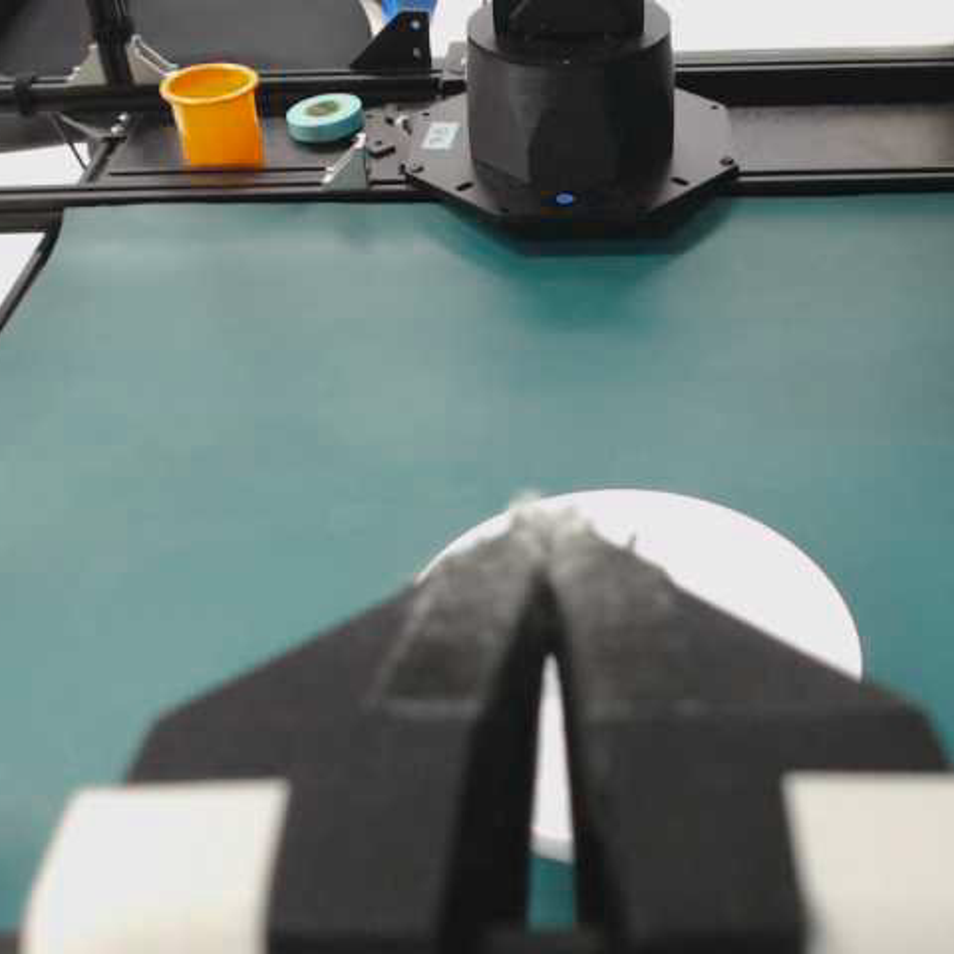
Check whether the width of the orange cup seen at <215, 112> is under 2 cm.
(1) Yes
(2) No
2
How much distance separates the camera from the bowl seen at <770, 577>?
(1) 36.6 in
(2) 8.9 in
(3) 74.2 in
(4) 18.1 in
4
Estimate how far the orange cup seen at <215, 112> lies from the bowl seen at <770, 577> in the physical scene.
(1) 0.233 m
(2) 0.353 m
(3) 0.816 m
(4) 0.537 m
4
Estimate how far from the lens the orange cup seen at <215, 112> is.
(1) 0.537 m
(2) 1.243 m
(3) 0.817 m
3
